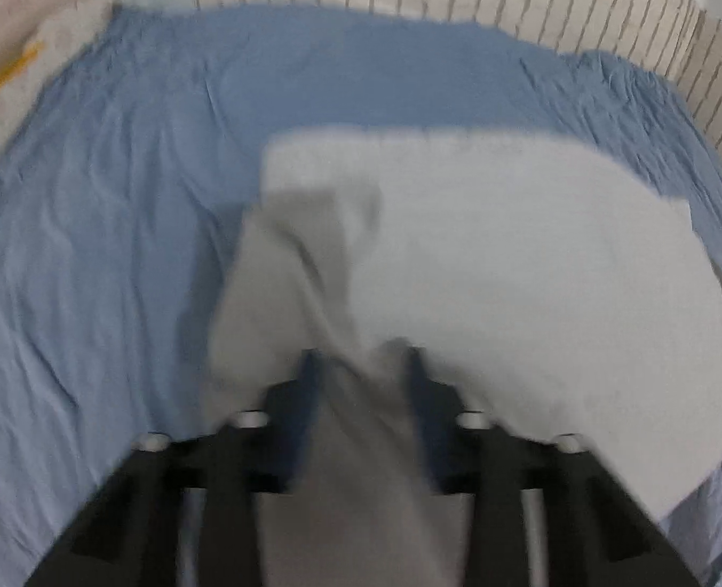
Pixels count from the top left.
The distance between the lens and point 265,46 is 57.8 cm.
distance from point 151,418 to the blue sheet seen at 95,205 is roughly 31.4 cm
The estimated depth of point 151,418 from the camera is 24.1 cm.
As the crow flies, point 265,46 to point 247,51 is 4.4 cm.
The z-distance from the camera to the blue sheet seen at 95,205 is 34.2 cm.
Of point 357,20 and point 92,365, the more remote from the camera is point 357,20.
The photo places point 240,24 at a depth of 64.4 cm.
